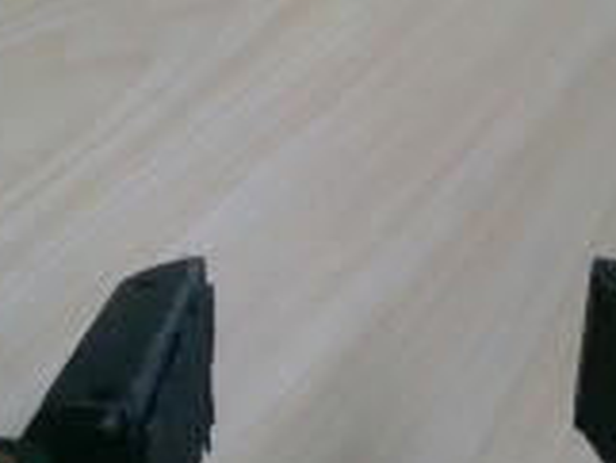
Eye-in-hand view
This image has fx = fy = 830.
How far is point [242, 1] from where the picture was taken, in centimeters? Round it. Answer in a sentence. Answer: The camera sees point [242, 1] at a depth of 26 cm.
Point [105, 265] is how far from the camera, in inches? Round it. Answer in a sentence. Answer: Relative to the camera, point [105, 265] sits at a depth of 7 in.
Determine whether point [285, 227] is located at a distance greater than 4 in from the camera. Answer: yes
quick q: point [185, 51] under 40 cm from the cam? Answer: yes
